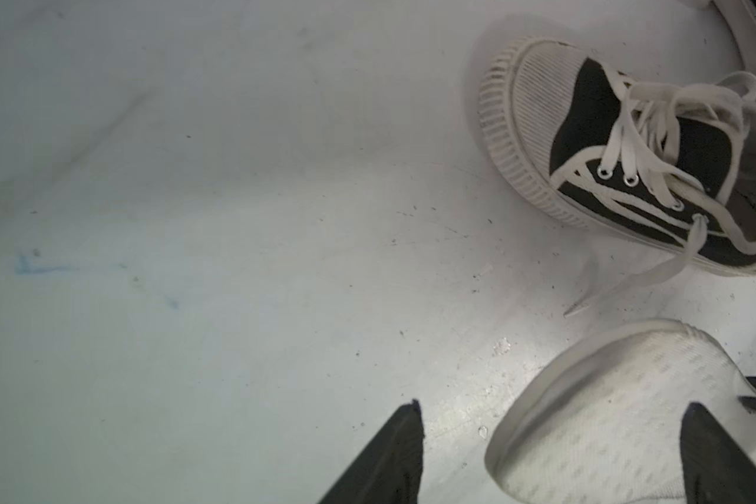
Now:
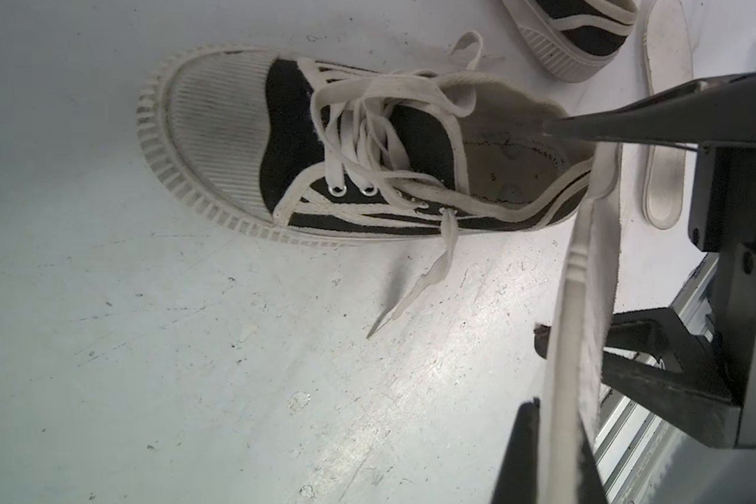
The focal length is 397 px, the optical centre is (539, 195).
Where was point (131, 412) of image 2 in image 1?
[401, 297]
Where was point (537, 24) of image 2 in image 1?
out of view
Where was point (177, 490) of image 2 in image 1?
[406, 377]
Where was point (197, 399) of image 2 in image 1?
[440, 309]
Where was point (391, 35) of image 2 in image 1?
[648, 64]
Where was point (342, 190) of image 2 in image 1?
[607, 174]
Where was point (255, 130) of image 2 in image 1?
[560, 106]
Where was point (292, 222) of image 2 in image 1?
[561, 188]
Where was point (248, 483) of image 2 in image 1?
[448, 400]
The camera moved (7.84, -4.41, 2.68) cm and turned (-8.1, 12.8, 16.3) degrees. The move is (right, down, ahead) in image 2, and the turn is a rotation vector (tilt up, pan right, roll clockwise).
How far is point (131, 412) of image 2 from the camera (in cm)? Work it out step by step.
In image 1: (401, 297)
Lens distortion: small, but non-square pixels can throw off triangulation
Depth ≈ 18.6 cm
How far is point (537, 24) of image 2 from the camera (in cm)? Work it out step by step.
In image 1: out of view, so can't triangulate
Depth ≈ 28.9 cm
